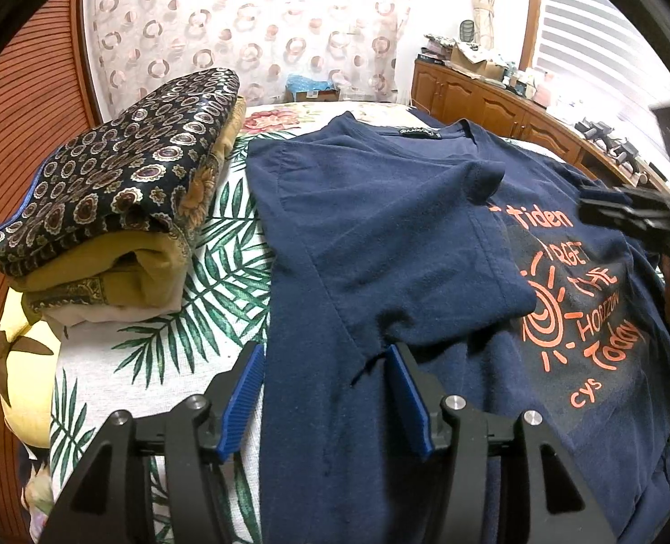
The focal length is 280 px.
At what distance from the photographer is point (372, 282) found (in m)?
0.131

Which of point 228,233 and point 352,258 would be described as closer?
point 352,258

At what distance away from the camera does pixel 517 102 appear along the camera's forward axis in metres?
1.007

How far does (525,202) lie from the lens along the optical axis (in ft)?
0.705

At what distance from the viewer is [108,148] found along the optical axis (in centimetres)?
13.0

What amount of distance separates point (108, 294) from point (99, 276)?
0.036ft

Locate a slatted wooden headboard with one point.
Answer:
(28,126)

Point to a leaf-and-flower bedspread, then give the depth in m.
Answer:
(222,257), 0.157 m

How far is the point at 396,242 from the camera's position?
0.488ft

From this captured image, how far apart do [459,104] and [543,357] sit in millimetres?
1880

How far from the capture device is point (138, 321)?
0.121 metres

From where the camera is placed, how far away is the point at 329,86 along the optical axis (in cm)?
156.6

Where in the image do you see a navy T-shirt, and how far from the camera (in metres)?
[375, 230], 0.151 metres

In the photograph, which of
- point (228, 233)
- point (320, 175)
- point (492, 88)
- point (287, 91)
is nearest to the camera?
point (228, 233)

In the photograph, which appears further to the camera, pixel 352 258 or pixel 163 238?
pixel 352 258

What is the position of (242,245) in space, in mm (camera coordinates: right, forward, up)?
(-57, 164, 16)

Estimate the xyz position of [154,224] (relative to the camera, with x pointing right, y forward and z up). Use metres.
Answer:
(-0.075, 0.097, 0.020)

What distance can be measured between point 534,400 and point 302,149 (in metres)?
0.243

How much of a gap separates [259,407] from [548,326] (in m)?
0.165

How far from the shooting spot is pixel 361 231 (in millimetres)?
150
